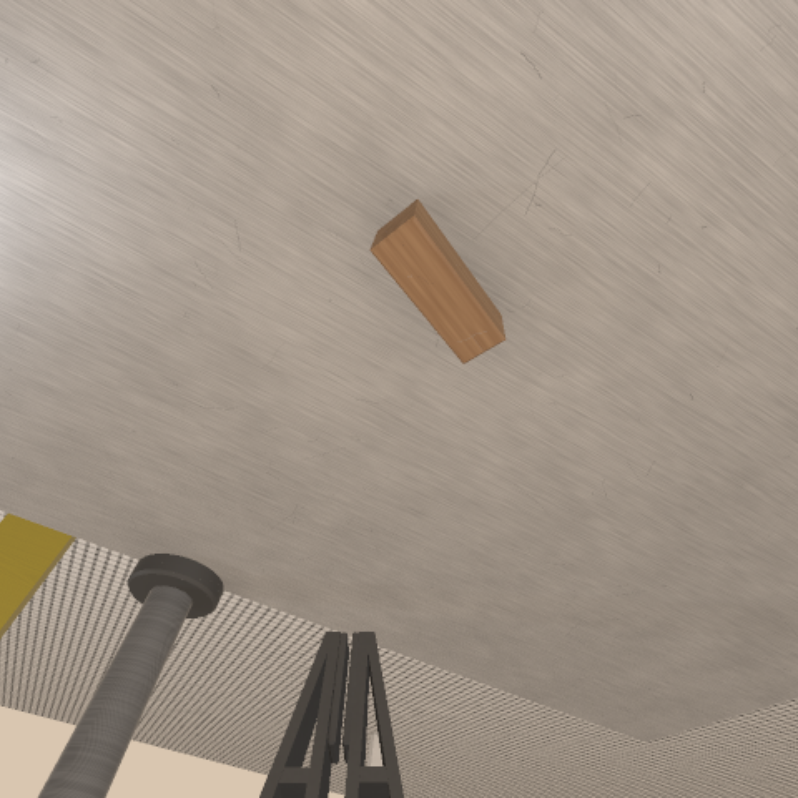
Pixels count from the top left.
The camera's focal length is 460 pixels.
sideways and up-down gripper shift to the block seen at x=438, y=283 = right 0.028m / up 0.026m
the block seen at x=438, y=283 depth from viewpoint = 0.225m
tool tip to pixel x=52, y=456 = 0.400m
pixel x=539, y=15 relative offset (hand frame) = right 0.065m / up 0.130m / forward 0.179m
